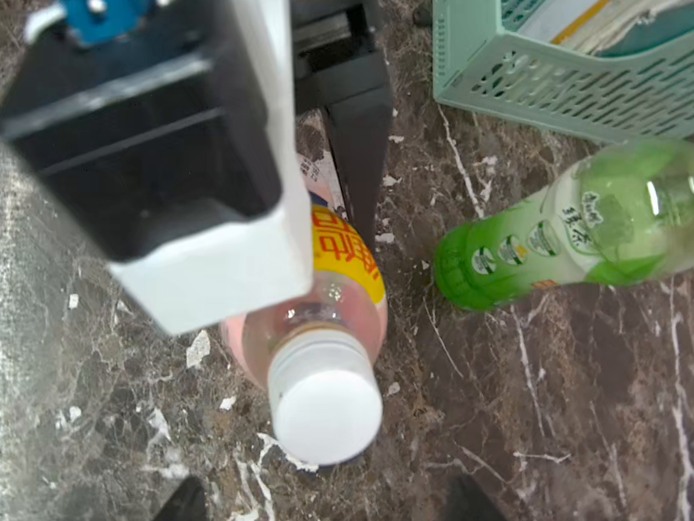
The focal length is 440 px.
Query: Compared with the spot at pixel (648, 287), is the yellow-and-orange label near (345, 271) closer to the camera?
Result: Yes.
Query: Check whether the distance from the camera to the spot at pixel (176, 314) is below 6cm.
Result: No.
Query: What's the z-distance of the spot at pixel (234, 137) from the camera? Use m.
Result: 0.056m.
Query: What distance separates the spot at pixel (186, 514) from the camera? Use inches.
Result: 3.2in.
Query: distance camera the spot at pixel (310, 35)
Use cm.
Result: 12.7cm.
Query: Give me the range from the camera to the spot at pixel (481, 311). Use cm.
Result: 37.8cm.
